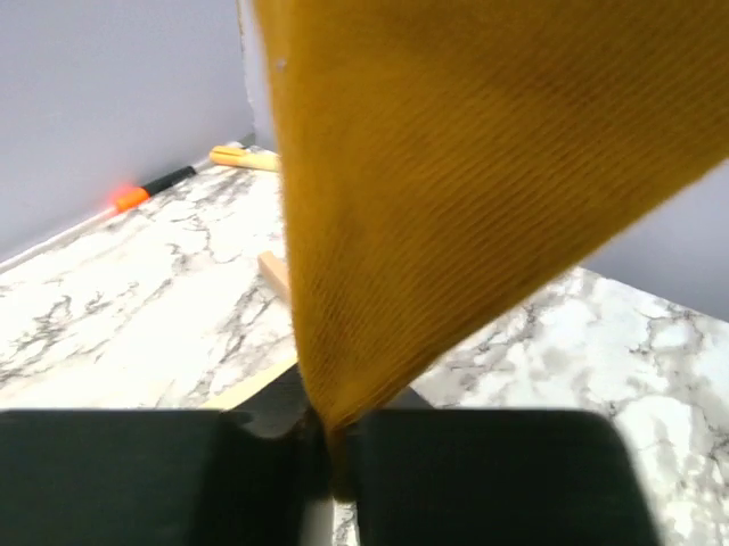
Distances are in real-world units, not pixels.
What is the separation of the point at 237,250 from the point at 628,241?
1.307 feet

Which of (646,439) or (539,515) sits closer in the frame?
(539,515)

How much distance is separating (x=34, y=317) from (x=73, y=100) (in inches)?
8.33

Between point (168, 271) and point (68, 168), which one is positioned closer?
point (168, 271)

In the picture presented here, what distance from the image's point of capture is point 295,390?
9.0 cm

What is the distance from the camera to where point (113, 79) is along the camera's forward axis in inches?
17.65

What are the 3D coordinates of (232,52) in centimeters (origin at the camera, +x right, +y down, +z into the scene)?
(-17.2, -28.8, 56.4)

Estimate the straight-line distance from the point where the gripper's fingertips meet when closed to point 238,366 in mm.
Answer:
218

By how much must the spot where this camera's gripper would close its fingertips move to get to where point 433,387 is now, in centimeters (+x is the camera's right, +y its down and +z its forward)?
(5.6, 6.3, 18.7)

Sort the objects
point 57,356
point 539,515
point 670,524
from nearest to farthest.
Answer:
point 539,515, point 670,524, point 57,356

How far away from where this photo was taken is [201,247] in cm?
44.5

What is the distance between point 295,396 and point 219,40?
0.574m

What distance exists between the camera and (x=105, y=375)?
0.328 metres

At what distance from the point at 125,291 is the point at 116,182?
16.7 centimetres

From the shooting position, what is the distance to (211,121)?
57.5 centimetres

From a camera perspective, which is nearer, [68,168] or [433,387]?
[433,387]

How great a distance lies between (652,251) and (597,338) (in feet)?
0.458

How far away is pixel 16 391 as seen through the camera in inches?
12.37

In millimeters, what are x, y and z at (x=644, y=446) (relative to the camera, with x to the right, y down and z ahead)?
(192, 117, 308)

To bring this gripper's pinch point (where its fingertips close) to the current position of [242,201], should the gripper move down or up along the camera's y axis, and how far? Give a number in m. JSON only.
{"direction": "up", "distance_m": 0.107}

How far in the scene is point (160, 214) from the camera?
484 mm

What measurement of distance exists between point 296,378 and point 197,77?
54.3cm

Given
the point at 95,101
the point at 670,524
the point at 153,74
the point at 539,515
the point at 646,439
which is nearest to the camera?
the point at 539,515

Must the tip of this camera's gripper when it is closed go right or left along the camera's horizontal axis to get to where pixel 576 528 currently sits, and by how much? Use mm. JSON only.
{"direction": "right", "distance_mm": 20}

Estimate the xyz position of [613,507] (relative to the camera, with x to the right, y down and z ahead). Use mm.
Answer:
(16, 15, 29)

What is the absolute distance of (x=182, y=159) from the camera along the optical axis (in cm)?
55.8

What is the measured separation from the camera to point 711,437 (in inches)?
12.43
